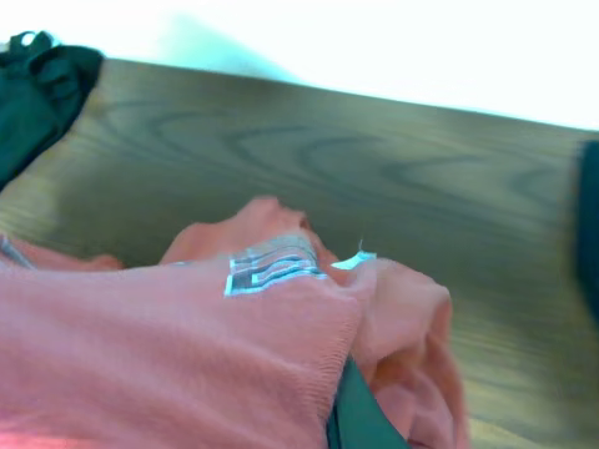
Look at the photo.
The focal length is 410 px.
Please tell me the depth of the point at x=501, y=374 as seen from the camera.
34.8 cm

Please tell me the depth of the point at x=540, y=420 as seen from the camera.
32.9 cm

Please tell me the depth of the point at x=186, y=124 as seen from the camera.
52.3 cm

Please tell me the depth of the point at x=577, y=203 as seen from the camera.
40.3 cm

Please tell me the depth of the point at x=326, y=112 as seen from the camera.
50.2 cm

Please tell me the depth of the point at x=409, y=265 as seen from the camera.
40.3 cm

